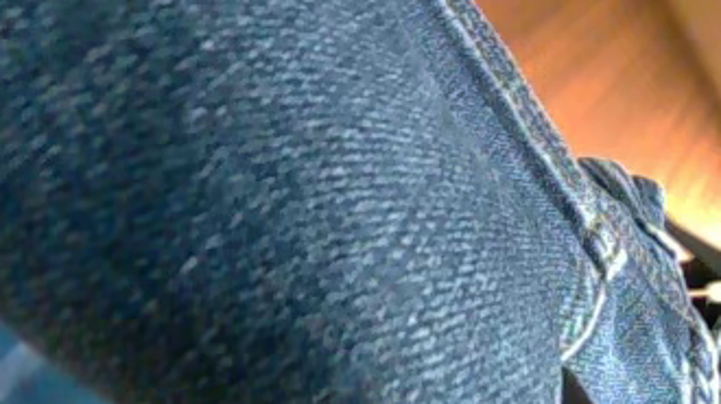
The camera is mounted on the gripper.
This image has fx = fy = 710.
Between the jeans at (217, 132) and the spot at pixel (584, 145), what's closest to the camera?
the jeans at (217, 132)
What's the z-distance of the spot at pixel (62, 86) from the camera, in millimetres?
roughly 65 mm
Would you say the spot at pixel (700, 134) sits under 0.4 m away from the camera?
no
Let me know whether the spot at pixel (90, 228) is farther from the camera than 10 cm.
no
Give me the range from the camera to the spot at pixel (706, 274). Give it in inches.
roughly 16.8 in
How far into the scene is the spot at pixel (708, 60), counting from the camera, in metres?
roughly 0.873 m
